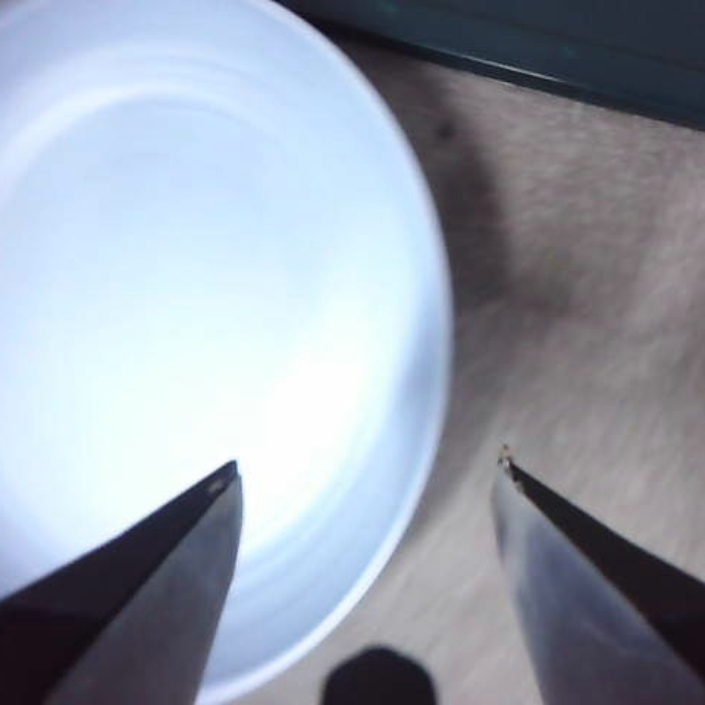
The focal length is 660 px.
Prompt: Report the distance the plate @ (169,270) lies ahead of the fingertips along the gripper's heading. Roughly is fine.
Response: 0.08 m

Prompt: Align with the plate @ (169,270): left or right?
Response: left

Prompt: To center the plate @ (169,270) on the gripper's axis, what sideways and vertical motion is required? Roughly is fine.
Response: left by 0.06 m; up by 0.02 m

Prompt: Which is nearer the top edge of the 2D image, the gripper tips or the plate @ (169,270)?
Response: the plate @ (169,270)

